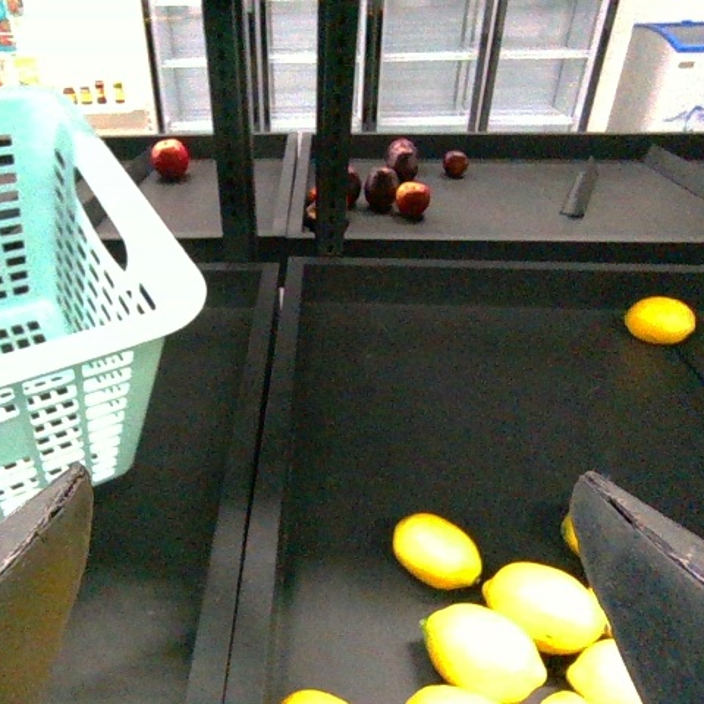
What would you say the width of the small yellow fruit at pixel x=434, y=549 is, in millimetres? The true width of the small yellow fruit at pixel x=434, y=549 is 81 mm.
